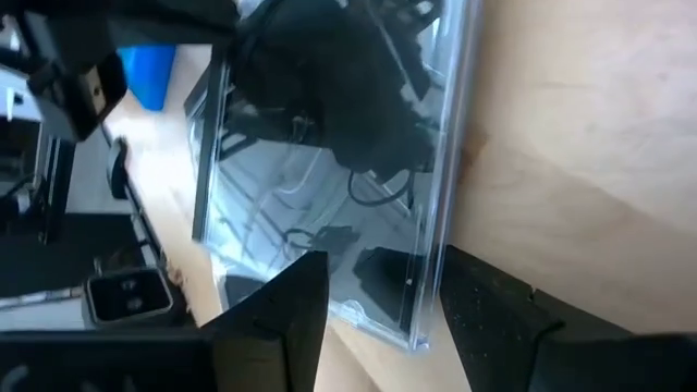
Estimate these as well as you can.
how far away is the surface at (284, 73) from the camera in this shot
Around 14.9 cm

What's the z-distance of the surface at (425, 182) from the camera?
Around 10.9 cm

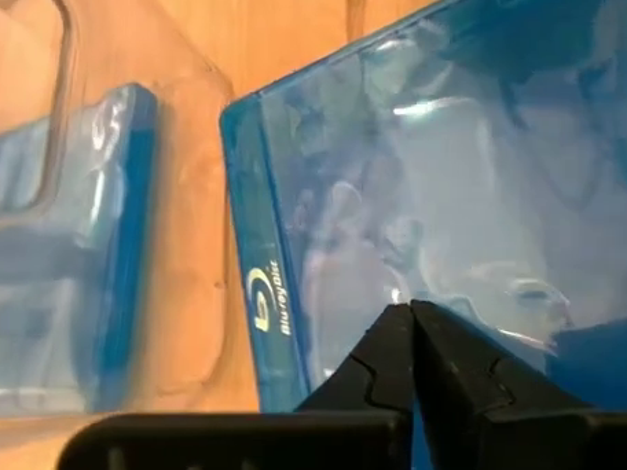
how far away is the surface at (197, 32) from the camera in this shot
Around 17.2 cm

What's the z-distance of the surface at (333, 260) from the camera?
Around 12.0 cm

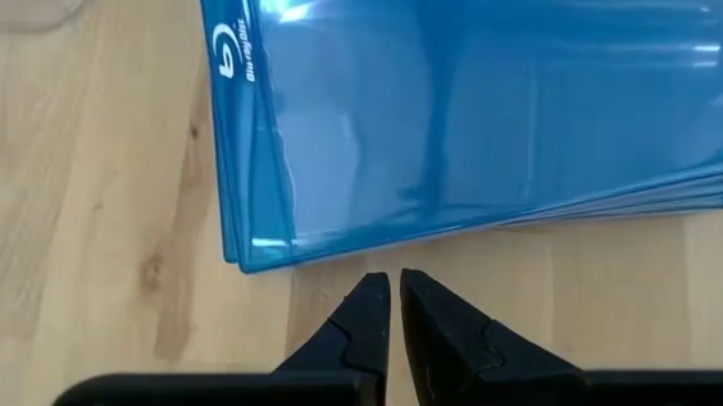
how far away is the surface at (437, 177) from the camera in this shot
Around 14.2 cm

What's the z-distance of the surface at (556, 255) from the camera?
Around 14.8 cm

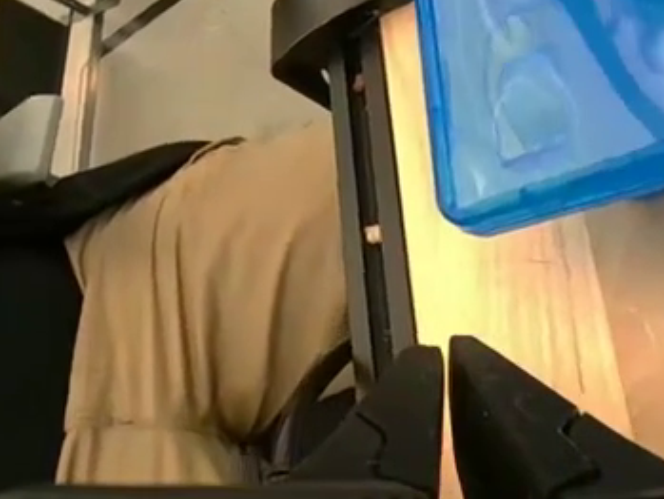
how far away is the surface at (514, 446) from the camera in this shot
Around 6.8 cm

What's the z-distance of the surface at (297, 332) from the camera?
Around 56.4 cm

